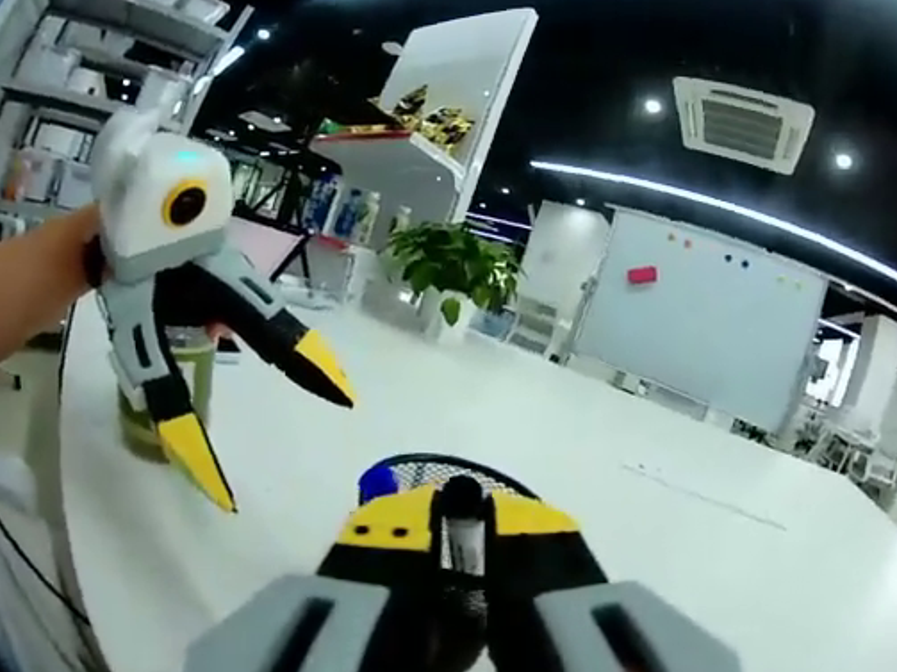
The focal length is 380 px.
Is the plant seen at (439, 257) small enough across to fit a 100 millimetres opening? no
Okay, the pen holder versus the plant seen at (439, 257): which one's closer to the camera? Of the pen holder and the plant seen at (439, 257), the shallower in depth is the pen holder.
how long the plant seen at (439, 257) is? At its longest, the plant seen at (439, 257) measures roughly 376 millimetres.
